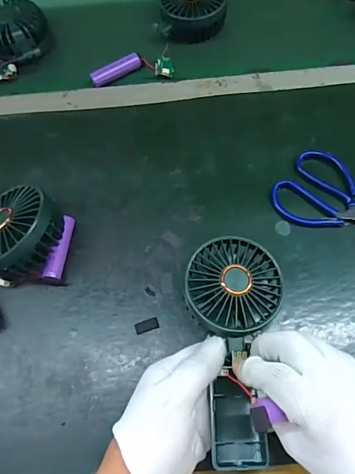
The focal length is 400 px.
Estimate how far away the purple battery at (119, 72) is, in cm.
50.8
